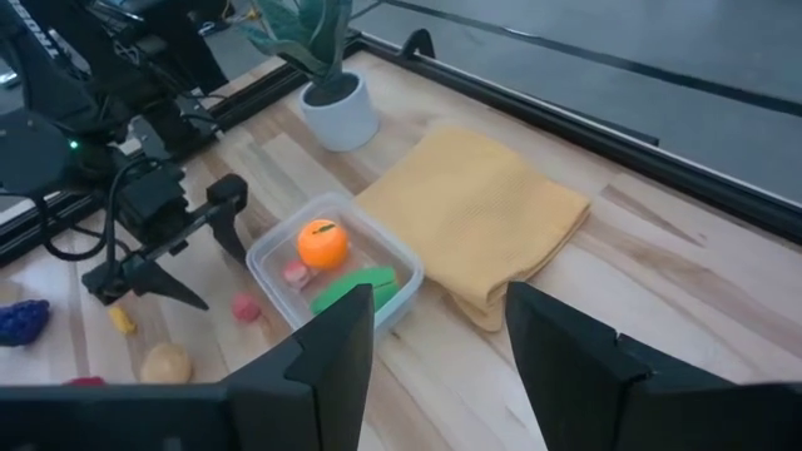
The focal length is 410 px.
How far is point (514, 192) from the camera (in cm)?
42.5
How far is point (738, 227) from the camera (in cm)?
36.1
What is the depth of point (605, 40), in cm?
216.5
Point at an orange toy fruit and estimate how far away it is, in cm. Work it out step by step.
Location: (321, 237)
Edges: (297, 244), (347, 244)
Size in the image = 347 − 297 = 50 px
Physical size ≈ 5.1 cm
Distance from the camera = focal length × physical size ÷ size in the image = 410 × 5.1 ÷ 50 = 41.8 cm
